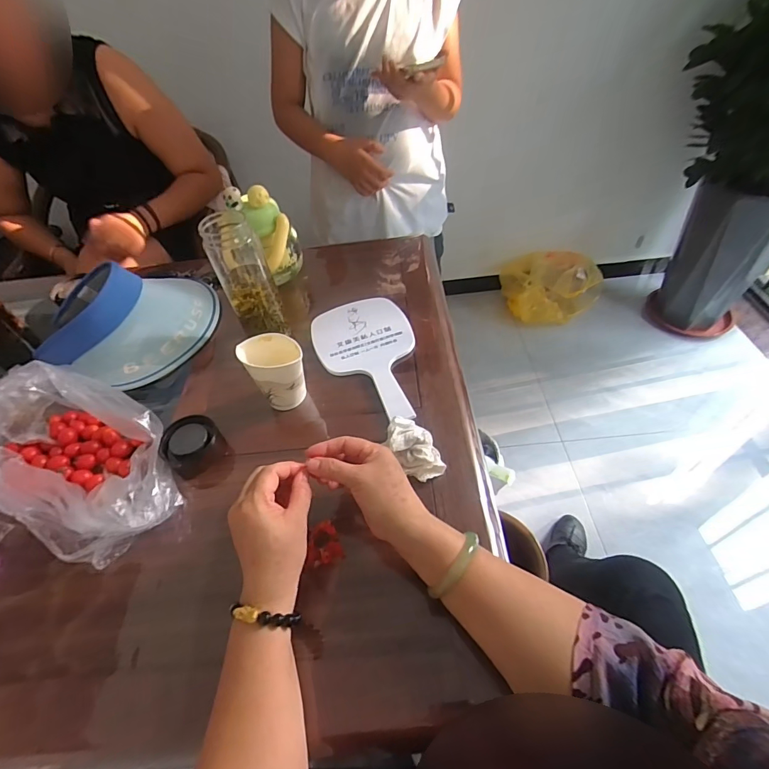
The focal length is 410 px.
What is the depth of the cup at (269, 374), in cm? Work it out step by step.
Edge pixels: (252, 337), (300, 405)
Real size ≈ 11.0 cm
Size in the image = √((300 - 252)² + (405 - 337)²) = 83 px
Distance from the camera = focal length · real size / size in the image = 410 · 11.0 / 83 = 54.3 cm
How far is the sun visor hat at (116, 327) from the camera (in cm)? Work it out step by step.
Edge pixels: (66, 297), (204, 346)
Real size ≈ 23.2 cm
Size in the image = √((204 - 66)² + (346 - 297)²) = 146 px
Distance from the camera = focal length · real size / size in the image = 410 · 23.2 / 146 = 65.2 cm
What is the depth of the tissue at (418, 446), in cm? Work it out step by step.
Edge pixels: (393, 418), (435, 478)
Real size ≈ 8.4 cm
Size in the image = √((435 - 393)² + (478 - 418)²) = 73 px
Distance from the camera = focal length · real size / size in the image = 410 · 8.4 / 73 = 47.2 cm
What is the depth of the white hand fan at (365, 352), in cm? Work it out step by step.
Edge pixels: (389, 299), (389, 420)
Real size ≈ 17.6 cm
Size in the image = 420 - 299 = 121 px
Distance from the camera = focal length · real size / size in the image = 410 · 17.6 / 121 = 59.6 cm
